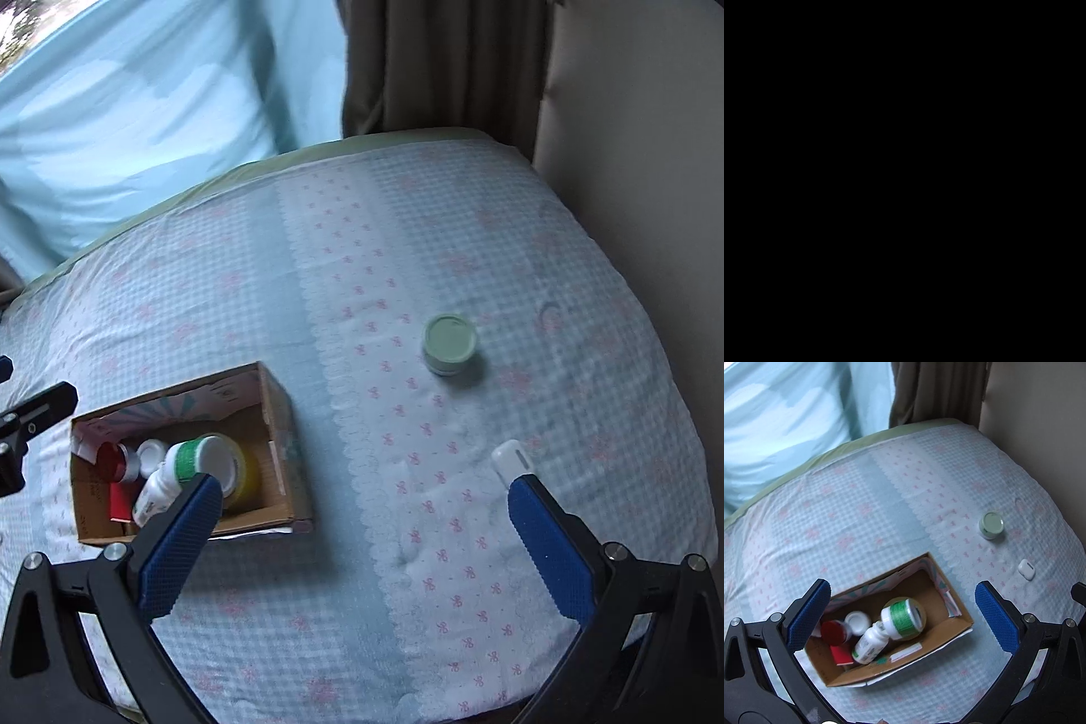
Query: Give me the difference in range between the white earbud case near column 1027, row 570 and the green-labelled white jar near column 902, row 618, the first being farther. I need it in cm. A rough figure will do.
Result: 10 centimeters
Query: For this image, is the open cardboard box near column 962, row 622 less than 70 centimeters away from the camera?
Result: yes
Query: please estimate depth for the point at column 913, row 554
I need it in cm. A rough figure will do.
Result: 42 centimeters
